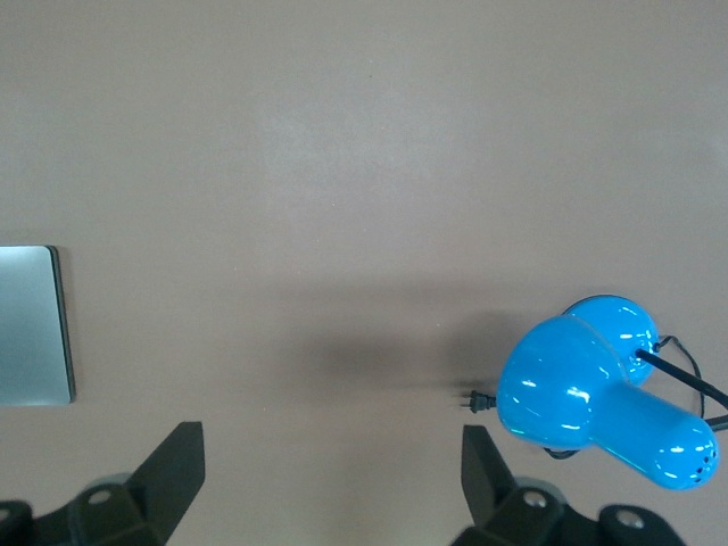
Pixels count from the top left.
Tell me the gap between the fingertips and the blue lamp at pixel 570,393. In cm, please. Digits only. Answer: 23.6
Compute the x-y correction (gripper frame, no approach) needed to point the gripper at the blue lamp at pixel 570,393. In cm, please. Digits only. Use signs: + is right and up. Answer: [16.6, -4.9]
